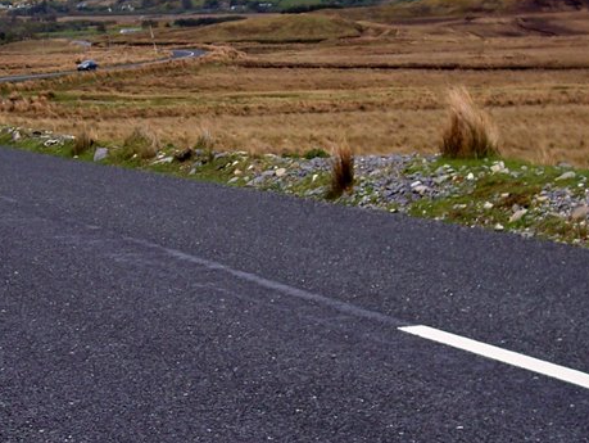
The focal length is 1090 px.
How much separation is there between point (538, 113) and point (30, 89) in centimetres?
3119

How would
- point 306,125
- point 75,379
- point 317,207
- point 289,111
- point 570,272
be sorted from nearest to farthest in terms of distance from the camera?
point 75,379
point 570,272
point 317,207
point 306,125
point 289,111

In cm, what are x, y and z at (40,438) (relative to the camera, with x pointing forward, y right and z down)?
(503, -118, 101)

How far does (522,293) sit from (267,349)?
229 cm

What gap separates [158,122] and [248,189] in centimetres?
2225

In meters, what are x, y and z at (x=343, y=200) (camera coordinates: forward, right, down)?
(13.32, 0.58, -0.25)

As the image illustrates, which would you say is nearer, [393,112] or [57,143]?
[57,143]

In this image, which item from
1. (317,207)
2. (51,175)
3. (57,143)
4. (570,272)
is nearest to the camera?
(570,272)

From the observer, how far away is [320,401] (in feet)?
18.1

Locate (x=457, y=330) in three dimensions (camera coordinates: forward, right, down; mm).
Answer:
(6843, 973, 653)

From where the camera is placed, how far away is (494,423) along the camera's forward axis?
5.21m

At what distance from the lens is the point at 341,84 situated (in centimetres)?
7026

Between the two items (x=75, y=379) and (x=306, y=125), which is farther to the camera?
(x=306, y=125)

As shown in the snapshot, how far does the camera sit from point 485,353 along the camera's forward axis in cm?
632

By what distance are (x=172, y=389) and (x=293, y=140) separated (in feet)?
74.3

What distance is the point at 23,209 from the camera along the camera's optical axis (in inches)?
480

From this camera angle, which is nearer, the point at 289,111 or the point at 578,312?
the point at 578,312

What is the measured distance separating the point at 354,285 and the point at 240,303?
972mm

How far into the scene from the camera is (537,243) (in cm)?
1010

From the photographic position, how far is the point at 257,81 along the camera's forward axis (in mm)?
72615

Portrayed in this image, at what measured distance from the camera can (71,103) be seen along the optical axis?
172 feet

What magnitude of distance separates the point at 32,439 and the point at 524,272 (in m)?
4.74

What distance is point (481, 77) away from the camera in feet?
236
